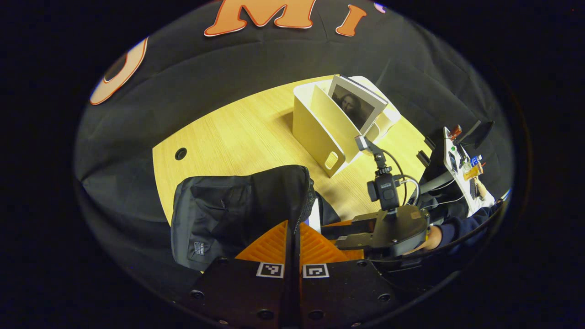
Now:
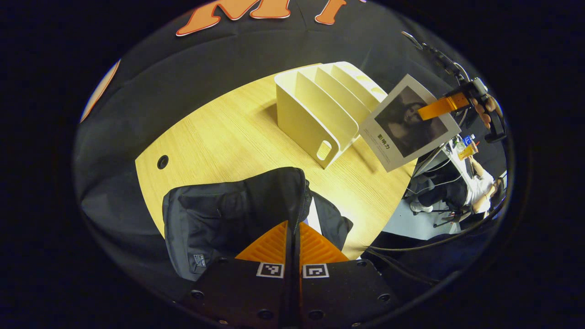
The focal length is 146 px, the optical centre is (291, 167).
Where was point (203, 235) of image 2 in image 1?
[206, 224]
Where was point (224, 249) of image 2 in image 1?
[224, 240]
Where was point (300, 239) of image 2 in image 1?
on the gripper
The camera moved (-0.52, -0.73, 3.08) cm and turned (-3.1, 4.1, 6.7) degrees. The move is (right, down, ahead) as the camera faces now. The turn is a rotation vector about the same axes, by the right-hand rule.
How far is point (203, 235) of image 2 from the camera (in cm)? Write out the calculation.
In image 1: (206, 224)
Lens distortion: too large to triangulate
Depth ≈ 25.0 cm
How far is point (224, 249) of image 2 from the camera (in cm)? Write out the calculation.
In image 1: (224, 240)
Lens distortion: too large to triangulate
Depth ≈ 24.6 cm
